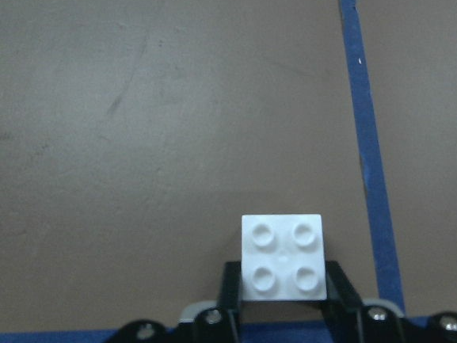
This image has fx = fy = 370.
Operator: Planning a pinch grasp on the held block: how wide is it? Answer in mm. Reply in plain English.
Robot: Maybe 32 millimeters.
